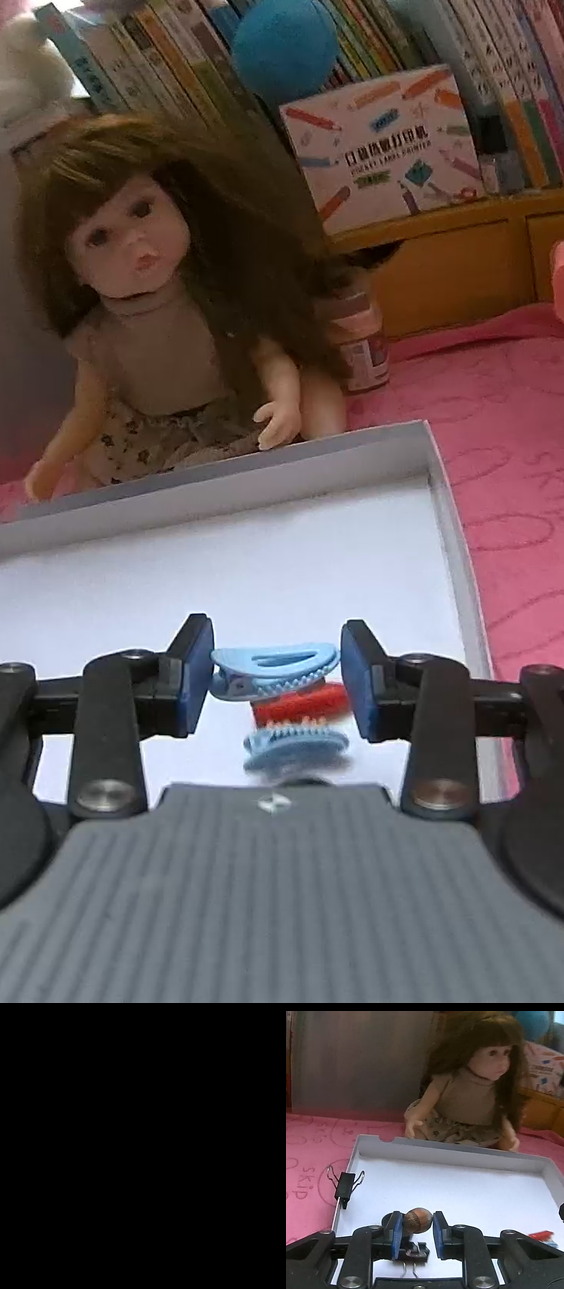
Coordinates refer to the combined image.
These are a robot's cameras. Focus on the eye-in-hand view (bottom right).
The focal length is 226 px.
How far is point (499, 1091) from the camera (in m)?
0.322
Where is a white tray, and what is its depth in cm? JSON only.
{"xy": [556, 1180], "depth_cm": 30.6}
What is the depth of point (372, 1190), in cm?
25.8
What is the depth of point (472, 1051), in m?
0.267
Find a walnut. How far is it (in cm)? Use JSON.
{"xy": [417, 1220], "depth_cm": 14.9}
